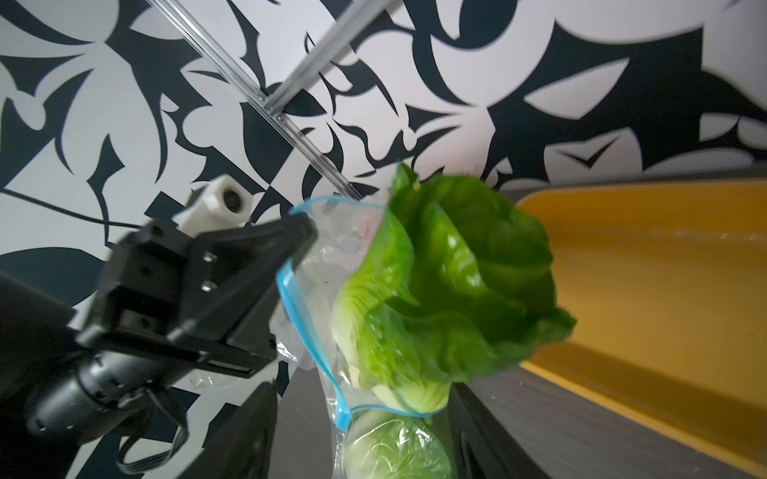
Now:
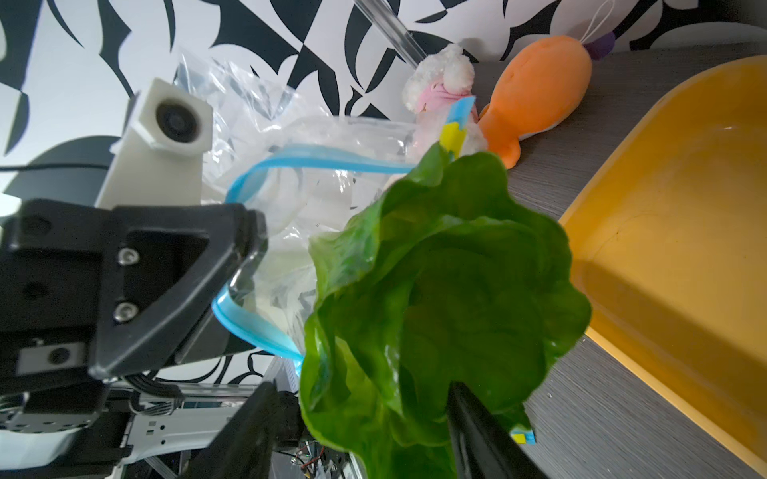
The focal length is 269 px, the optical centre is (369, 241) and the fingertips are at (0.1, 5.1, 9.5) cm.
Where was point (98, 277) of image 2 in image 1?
[180, 274]
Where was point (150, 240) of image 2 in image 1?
[223, 251]
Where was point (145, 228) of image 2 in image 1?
[226, 238]
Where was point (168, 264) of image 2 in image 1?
[230, 268]
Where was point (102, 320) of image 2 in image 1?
[188, 298]
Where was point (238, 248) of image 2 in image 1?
[305, 230]
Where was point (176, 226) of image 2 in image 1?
[253, 232]
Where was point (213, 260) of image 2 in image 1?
[286, 240]
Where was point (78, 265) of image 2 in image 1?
[171, 265]
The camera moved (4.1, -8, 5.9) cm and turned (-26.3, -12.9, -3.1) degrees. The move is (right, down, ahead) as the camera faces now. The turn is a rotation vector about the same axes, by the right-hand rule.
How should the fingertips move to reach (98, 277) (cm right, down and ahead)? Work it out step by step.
In image 1: (180, 274)
Lens distortion: small
Corrected for the turn = (180, 274) rotated by (26.3, 12.9, 3.1) degrees = (254, 142)
Disparity in x = 254 − 98 = 156 px
Pixels from centre = 254 − 369 = -115 px
Depth = (focal length × move right − pixels from centre × move ahead) ÷ disparity = (269 × 4.1 − (-115) × 5.9) ÷ 156 = (1102.9 − (-678.5)) ÷ 156 = 1781.4 ÷ 156 = 11.4 cm
Right of the camera = (x − centre x) × depth ÷ focal length = (98 − 369) × 11.4 ÷ 269 = -11.5 cm
Down from the camera = (y − centre y) × depth ÷ focal length = (277 − 241) × 11.4 ÷ 269 = 1.5 cm
Offset = (right, down, depth) − fingertips = (-11.5, 1.5, 11.4) − (0.1, 5.1, 9.5) = (-11.6, -3.6, 1.9) cm
Would closing now pinch that exact spot? no
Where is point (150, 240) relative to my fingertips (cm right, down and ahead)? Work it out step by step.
In image 1: (223, 251)
Lens distortion: small
Corrected for the turn = (223, 251) rotated by (26.3, 12.9, 3.1) degrees = (288, 118)
Disparity in x = 288 − 150 = 138 px
Pixels from centre = 288 − 369 = -81 px
Depth = (focal length × move right − pixels from centre × move ahead) ÷ disparity = (269 × 4.1 − (-81) × 5.9) ÷ 138 = (1102.9 − (-477.9)) ÷ 138 = 1580.8 ÷ 138 = 11.5 cm
Right of the camera = (x − centre x) × depth ÷ focal length = (150 − 369) × 11.5 ÷ 269 = -9.4 cm
Down from the camera = (y − centre y) × depth ÷ focal length = (240 − 241) × 11.5 ÷ 269 = 0.0 cm
Offset = (right, down, depth) − fingertips = (-9.4, 0.0, 11.5) − (0.1, 5.1, 9.5) = (-9.5, -5.1, 2.0) cm
Would closing now pinch that exact spot? no
